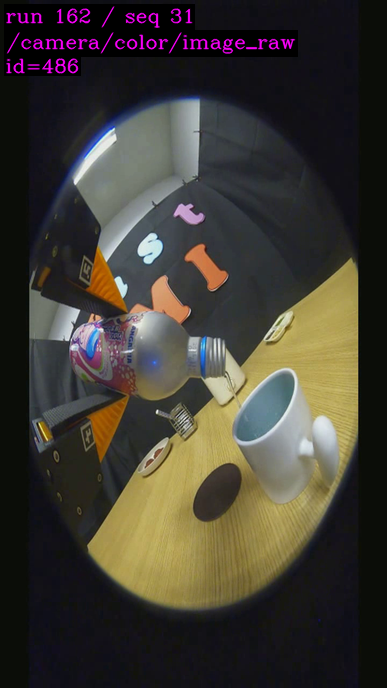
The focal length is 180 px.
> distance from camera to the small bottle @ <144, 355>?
Around 3.8 inches.
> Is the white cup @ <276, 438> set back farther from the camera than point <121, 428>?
No
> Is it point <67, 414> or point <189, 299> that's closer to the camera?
That's point <67, 414>.
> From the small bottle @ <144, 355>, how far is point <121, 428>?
approx 38.1 inches
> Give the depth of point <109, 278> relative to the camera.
Maybe 4.1 inches.
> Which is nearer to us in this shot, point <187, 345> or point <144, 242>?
That's point <187, 345>.
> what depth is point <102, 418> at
Looks like 3.6 inches.
